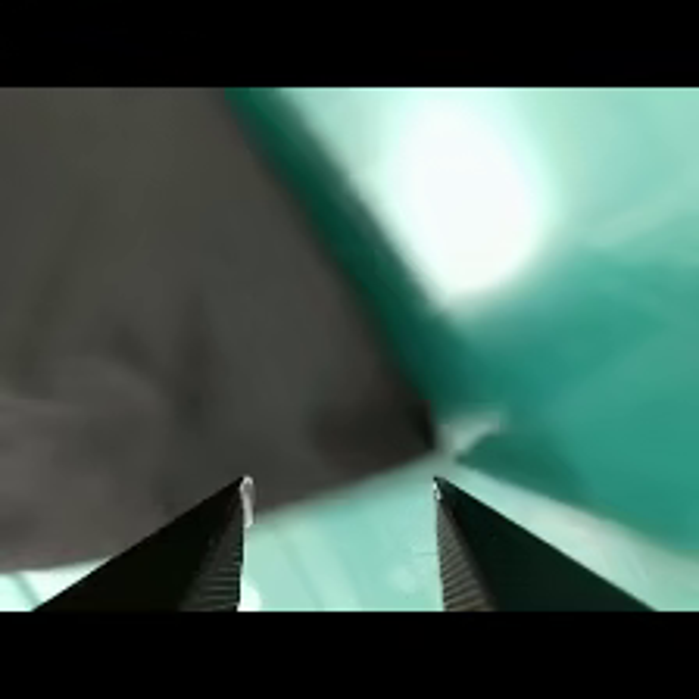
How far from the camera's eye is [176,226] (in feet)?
0.646

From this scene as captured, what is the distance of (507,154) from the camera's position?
0.522ft

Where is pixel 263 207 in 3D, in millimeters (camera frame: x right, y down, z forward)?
(-10, -46, 182)

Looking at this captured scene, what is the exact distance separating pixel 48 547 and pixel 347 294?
0.614 ft

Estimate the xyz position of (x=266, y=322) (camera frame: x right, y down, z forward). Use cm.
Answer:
(-1.0, -1.8, 19.7)

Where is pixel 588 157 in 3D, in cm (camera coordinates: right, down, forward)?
(6.0, -4.9, 15.1)

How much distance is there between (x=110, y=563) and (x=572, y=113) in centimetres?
12.7

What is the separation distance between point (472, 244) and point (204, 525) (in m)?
0.092

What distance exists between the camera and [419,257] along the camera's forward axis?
179 mm

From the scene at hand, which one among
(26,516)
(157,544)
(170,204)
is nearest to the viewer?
(157,544)

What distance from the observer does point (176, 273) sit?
20.4cm

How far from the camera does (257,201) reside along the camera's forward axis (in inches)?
7.17

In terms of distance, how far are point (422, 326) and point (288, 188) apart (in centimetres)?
5.0

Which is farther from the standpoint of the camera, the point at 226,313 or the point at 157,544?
the point at 226,313

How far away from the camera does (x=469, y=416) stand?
19.0 centimetres

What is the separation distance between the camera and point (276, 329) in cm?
19.6

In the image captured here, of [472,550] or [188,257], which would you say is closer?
[472,550]

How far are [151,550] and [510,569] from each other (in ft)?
0.204

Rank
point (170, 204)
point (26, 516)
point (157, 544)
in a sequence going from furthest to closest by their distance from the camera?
point (26, 516) > point (170, 204) > point (157, 544)

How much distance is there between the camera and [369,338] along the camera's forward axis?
0.195 m

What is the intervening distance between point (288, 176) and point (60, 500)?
16.4 centimetres

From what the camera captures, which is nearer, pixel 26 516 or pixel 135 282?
pixel 135 282

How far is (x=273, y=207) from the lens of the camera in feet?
0.593
